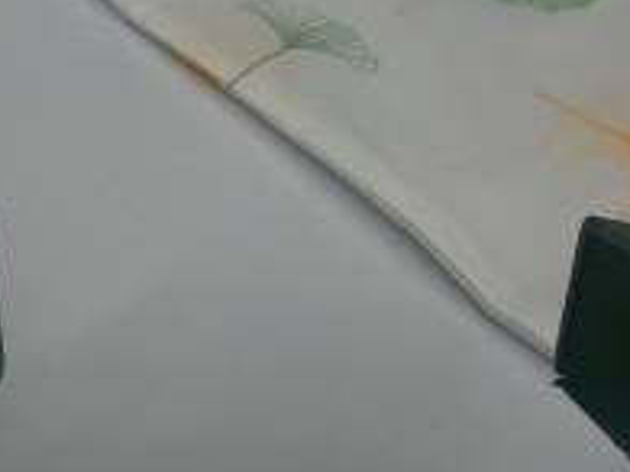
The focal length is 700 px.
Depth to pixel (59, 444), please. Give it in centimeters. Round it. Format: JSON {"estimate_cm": 14}
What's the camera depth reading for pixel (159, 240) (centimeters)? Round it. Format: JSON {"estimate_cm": 19}
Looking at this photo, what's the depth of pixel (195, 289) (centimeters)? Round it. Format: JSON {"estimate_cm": 17}
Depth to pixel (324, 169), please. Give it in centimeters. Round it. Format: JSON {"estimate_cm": 21}
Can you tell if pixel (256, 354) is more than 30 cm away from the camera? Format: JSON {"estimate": false}
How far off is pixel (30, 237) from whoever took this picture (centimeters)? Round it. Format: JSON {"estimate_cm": 18}
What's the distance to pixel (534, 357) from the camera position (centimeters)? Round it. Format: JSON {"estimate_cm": 17}
